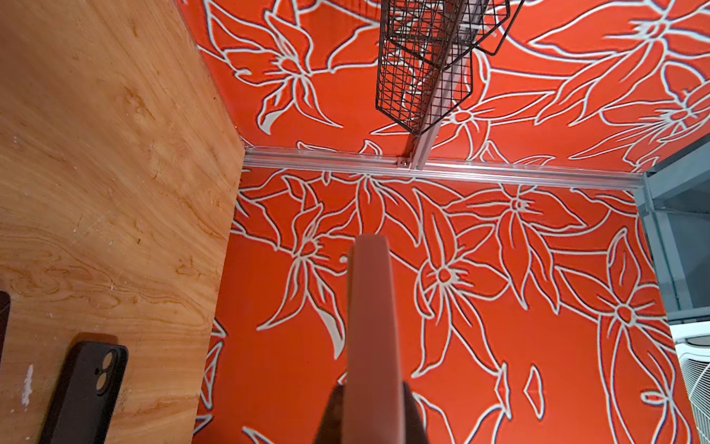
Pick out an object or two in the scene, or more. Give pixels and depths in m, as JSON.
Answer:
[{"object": "black phone case", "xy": [72, 432], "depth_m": 0.333}]

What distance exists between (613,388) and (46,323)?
900 mm

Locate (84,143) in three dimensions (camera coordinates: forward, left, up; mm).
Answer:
(323, 243, 67)

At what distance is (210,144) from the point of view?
0.592 m

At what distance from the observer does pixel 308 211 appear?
2.714ft

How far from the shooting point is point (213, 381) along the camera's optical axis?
71.7 centimetres

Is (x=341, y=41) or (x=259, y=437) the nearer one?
(x=341, y=41)

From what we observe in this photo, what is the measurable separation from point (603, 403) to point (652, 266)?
1.020ft

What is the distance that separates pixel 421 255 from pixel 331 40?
0.459m

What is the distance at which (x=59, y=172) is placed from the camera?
298mm

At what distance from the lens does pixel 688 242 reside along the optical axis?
2363 mm

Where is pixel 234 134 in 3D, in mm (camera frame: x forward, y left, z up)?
(702, 238, 163)

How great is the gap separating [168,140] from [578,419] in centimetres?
84.3

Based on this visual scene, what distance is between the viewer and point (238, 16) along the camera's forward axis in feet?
1.659

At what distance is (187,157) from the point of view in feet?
1.695

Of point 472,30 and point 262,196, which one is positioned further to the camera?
point 262,196

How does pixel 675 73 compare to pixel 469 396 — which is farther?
pixel 469 396

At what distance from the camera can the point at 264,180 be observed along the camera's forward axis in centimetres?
84.7
